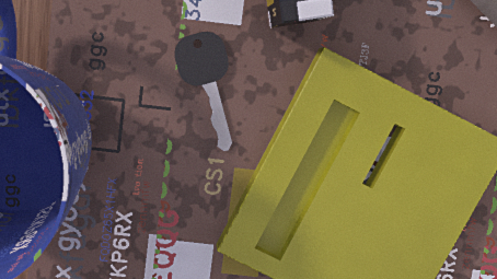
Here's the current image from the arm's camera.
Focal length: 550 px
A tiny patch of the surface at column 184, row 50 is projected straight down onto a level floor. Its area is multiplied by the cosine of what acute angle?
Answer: ~0°.
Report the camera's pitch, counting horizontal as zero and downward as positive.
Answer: ~80°.
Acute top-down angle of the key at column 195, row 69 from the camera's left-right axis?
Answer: ~76°.
